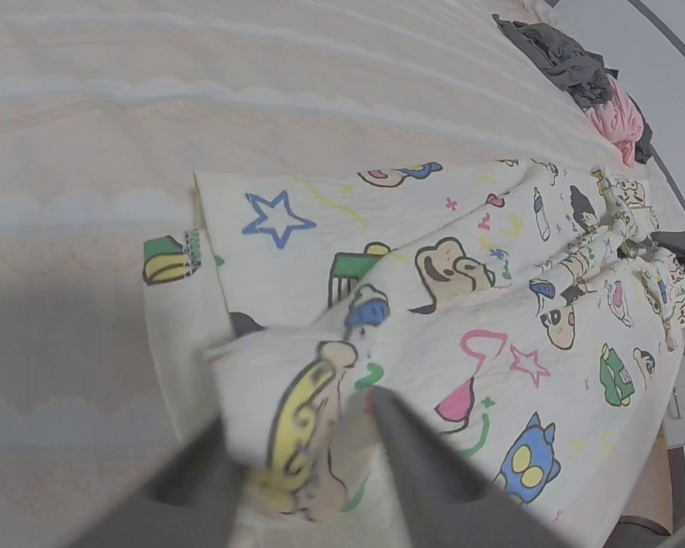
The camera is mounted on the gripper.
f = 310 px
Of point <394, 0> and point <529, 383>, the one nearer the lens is point <529, 383>.
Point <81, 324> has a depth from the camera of 8.4 cm.
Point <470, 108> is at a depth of 25.6 cm.
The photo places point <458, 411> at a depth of 11.4 cm.
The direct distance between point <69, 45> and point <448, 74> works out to 32.1 cm.
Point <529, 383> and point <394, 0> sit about 44.1 cm from each other.
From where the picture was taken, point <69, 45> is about 11.1 cm away.
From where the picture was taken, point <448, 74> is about 27.1 cm away.
